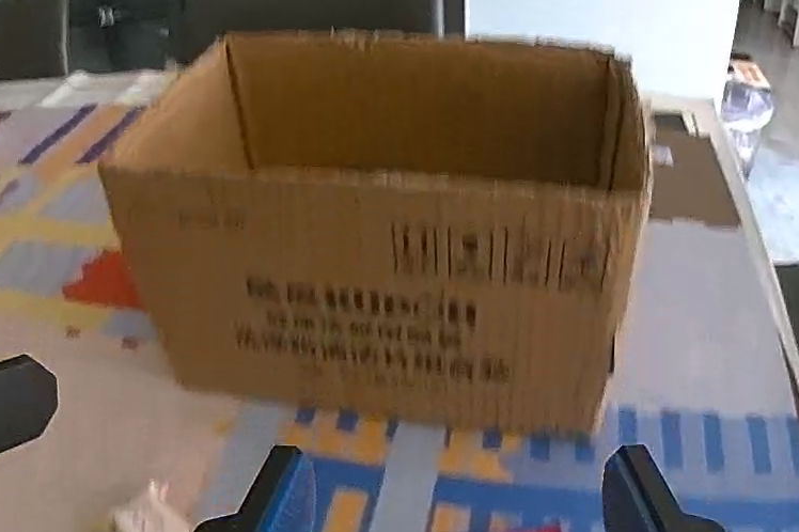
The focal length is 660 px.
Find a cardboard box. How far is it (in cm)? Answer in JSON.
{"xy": [374, 224], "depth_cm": 24.6}
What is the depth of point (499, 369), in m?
0.291
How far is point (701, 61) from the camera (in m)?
1.347
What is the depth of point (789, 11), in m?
3.097
